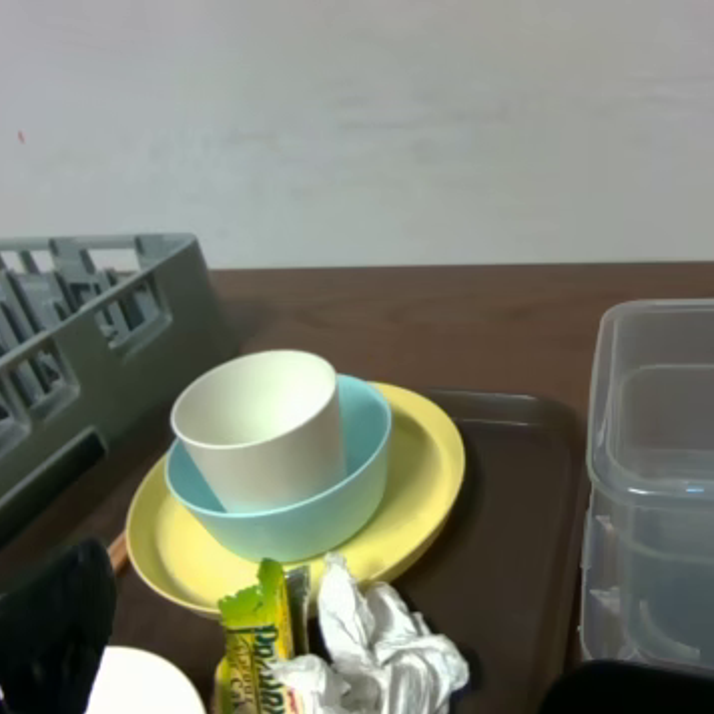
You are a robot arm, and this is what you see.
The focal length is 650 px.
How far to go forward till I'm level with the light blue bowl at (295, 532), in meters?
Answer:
The light blue bowl at (295, 532) is 0.171 m ahead.
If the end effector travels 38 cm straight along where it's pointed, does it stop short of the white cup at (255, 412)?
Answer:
No.
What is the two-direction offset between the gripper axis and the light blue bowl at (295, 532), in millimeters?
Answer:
To line the gripper up with the light blue bowl at (295, 532) in its own frame, it should move 62 mm to the left and 129 mm down.
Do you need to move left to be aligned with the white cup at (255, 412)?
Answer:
Yes.
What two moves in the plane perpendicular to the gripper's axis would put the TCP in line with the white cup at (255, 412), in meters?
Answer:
The in-plane displacement from the gripper axis to the white cup at (255, 412) amounts to 0.085 m to the left and 0.086 m down.
